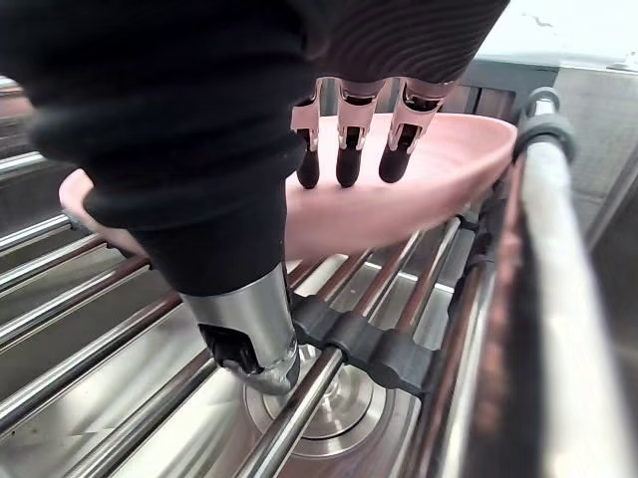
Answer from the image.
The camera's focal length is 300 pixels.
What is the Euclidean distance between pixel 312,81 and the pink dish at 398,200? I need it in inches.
Just about 2.8 inches.
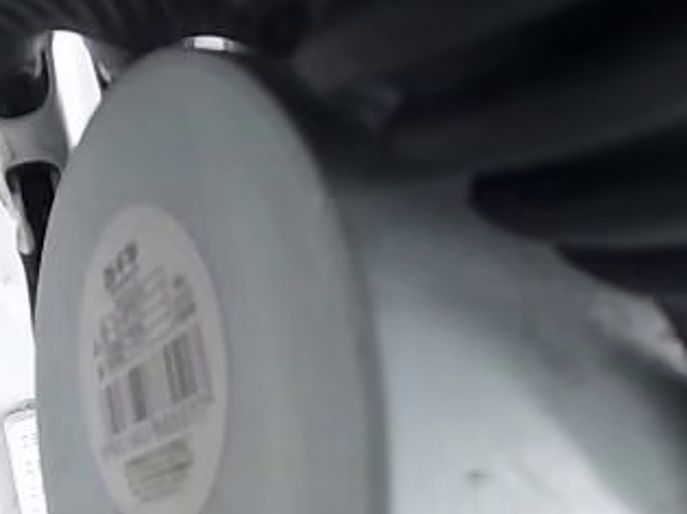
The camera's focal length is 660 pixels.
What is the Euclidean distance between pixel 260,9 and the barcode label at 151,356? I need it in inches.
Just about 1.7 inches.
